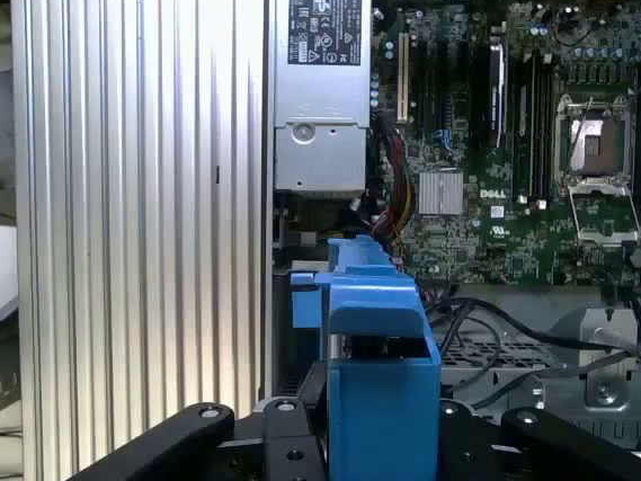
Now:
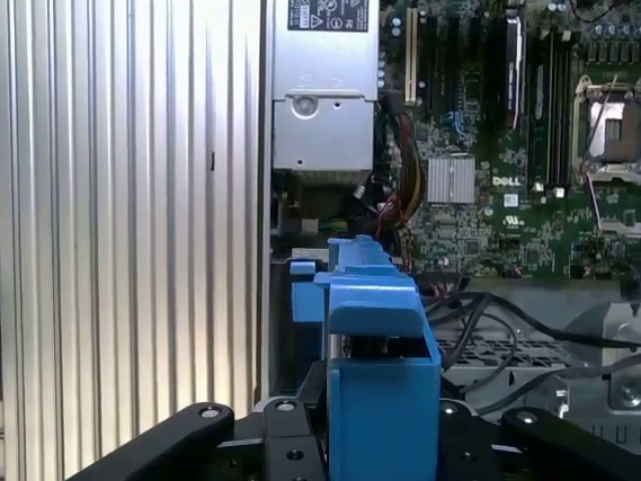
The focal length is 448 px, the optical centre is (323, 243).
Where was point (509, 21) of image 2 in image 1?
[492, 48]
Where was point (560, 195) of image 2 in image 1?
[542, 207]
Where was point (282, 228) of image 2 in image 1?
[283, 241]
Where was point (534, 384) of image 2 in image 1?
[515, 384]
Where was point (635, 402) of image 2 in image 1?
[610, 400]
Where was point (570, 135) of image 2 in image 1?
[552, 151]
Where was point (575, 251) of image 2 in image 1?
[557, 259]
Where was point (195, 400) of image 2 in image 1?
[201, 400]
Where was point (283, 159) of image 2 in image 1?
[284, 181]
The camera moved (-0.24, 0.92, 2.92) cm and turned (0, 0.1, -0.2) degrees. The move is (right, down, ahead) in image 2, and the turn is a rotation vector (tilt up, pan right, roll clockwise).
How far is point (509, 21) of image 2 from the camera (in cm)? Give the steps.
In image 1: (492, 48)
Lens distortion: small
Corrected for the turn = (492, 48) rotated by (0, -0.1, 0.2) degrees = (492, 49)
Disparity in y = 49 - 21 = 28 px
Pixels from centre = 49 - 243 = -194 px
Depth = (focal length * move down - pixels from centre * move ahead) / disparity = (448 * 0.92 - (-194) * 2.92) / 28 = (412.16 - (-566.48)) / 28 = 978.64 / 28 = 35.0 cm
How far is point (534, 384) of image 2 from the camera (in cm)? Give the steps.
In image 1: (515, 384)
Lens distortion: small
Corrected for the turn = (515, 384) rotated by (0, -0.1, 0.2) degrees = (514, 385)
Disparity in x = 514 - 534 = -20 px
Pixels from centre = 514 - 323 = 191 px
Depth = (focal length * move right - pixels from centre * move ahead) / disparity = (448 * (-0.24) - 191 * 2.92) / (-20) = (-107.52 - 557.72) / (-20) = -665.24 / (-20) = 33.3 cm
